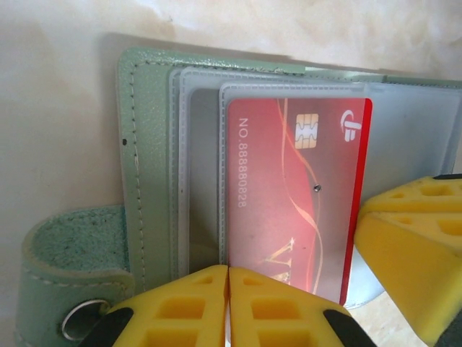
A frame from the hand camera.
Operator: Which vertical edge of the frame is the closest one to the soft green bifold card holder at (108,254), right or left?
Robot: Left.
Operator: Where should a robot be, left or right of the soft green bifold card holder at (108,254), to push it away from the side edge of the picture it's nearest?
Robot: Left.
